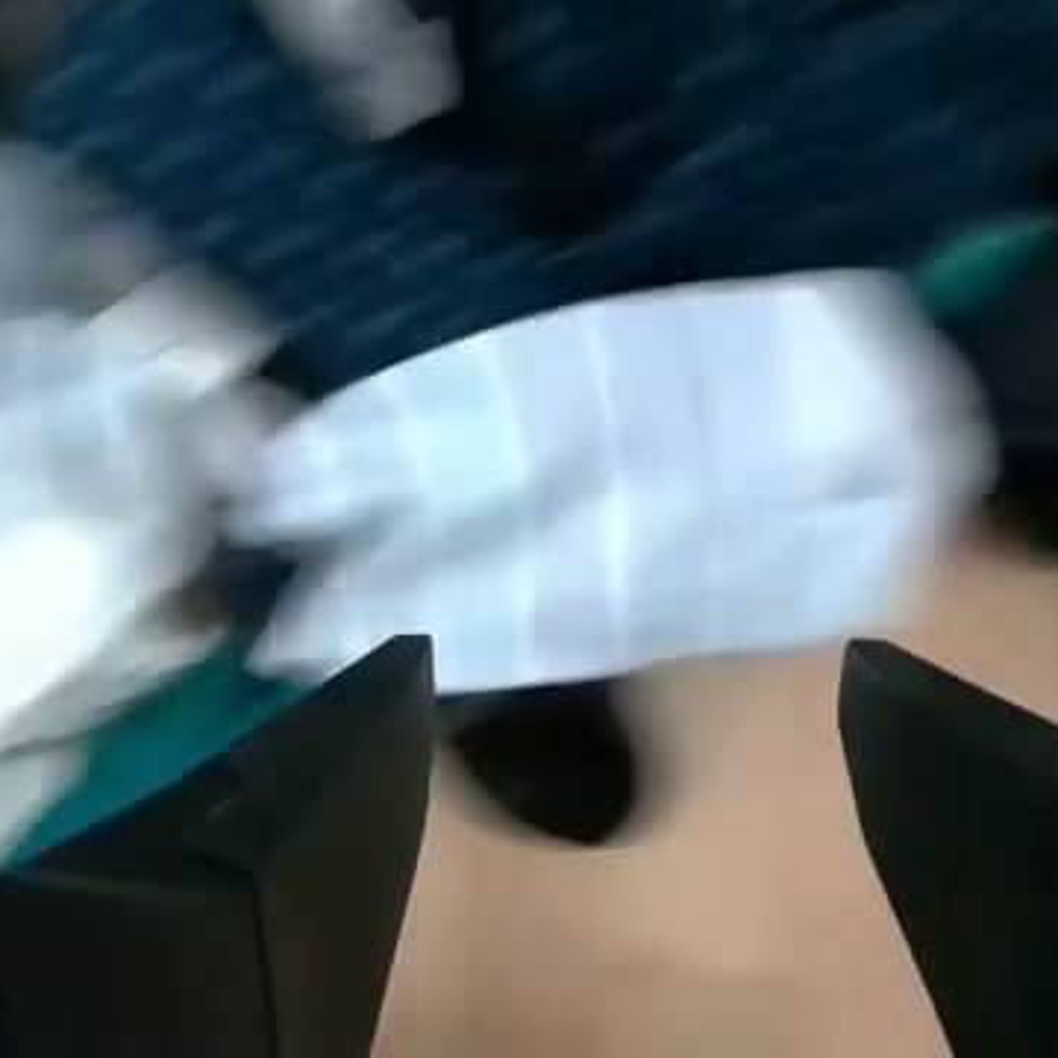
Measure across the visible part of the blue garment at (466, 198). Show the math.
True size ≈ 21.0 cm
Edges: (127, 198), (1041, 198)
Size in pixels = 1041 - 127 = 914 px
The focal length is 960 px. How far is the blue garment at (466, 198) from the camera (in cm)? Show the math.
Depth = focal length · true size / size in pixels = 960 · 21.0 / 914 = 22.1 cm
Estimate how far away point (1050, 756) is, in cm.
7.5
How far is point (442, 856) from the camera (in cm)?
24.4
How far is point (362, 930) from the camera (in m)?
0.079
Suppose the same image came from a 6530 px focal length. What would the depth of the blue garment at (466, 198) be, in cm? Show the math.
Depth = focal length · true size / size in pixels = 6530 · 21.0 / 914 = 150.0 cm
